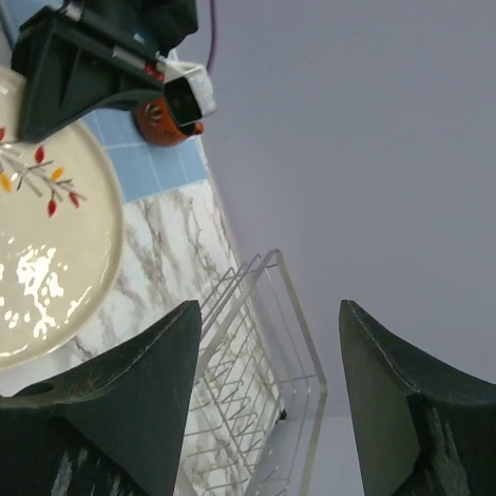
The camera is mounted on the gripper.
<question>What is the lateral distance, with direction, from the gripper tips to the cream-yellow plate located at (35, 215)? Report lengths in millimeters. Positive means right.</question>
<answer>-175</answer>
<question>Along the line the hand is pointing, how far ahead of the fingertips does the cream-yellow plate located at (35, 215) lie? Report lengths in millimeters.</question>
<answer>135</answer>
